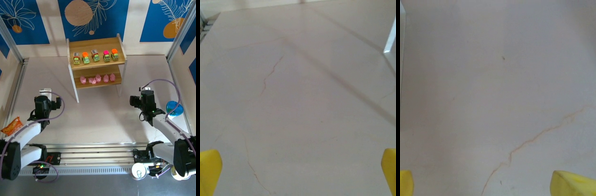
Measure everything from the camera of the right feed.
How far off are the gripper fingertips from the hairline crack seen at [528, 141]? (in m) Leave out the unit. -> 0.115
